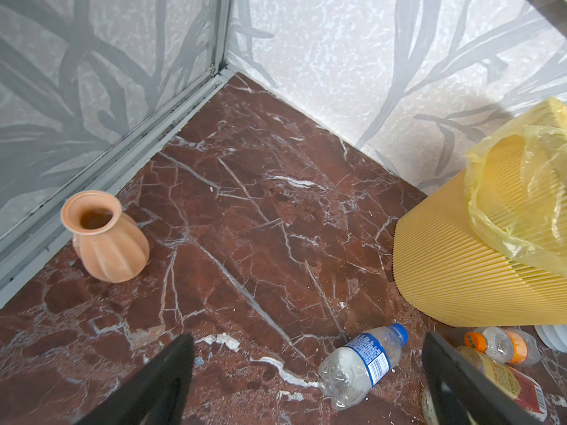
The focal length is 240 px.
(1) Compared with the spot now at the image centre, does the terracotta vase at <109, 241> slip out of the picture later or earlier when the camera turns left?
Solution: Later
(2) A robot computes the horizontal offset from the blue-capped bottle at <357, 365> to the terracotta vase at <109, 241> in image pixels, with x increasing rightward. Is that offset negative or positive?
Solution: Negative
